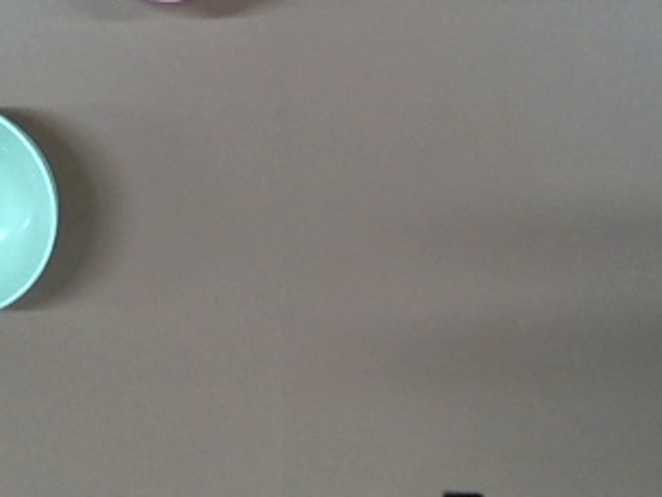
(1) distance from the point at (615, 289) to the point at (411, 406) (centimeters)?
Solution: Approx. 15 centimetres
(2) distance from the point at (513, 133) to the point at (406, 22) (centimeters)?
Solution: Approx. 10 centimetres
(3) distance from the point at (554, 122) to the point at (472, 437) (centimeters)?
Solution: Approx. 22 centimetres
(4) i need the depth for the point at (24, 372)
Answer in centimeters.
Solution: Approx. 56 centimetres
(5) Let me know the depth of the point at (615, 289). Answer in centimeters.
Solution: Approx. 56 centimetres
